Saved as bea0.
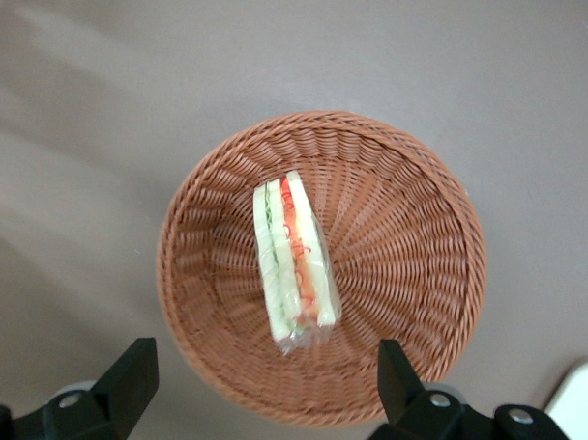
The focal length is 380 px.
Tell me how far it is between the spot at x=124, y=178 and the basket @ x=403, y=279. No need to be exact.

Approximately 0.30 meters

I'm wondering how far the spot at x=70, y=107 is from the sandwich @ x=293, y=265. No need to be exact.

Approximately 0.28 meters

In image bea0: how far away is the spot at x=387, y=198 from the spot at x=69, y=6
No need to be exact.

Approximately 0.36 meters

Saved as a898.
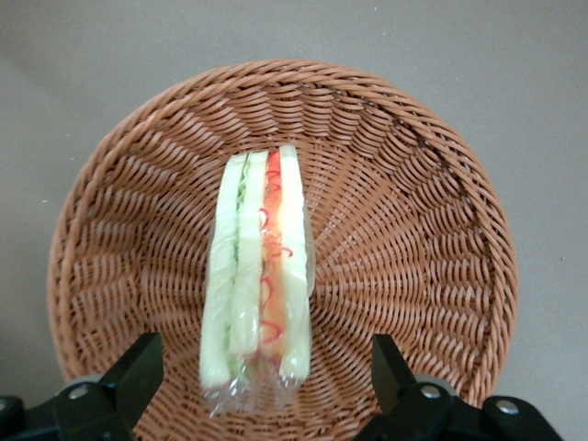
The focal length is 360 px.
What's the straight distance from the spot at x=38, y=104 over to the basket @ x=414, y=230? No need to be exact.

Approximately 0.29 meters

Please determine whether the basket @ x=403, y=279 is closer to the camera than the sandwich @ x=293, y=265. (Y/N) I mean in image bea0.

N

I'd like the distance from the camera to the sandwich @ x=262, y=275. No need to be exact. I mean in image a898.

Approximately 0.17 meters

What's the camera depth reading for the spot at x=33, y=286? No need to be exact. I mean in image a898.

Approximately 0.27 meters

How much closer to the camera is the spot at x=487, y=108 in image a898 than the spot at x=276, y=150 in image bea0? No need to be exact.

0.07 meters

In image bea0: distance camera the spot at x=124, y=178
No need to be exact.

Approximately 0.39 meters

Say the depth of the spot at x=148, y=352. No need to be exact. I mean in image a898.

Approximately 0.13 meters

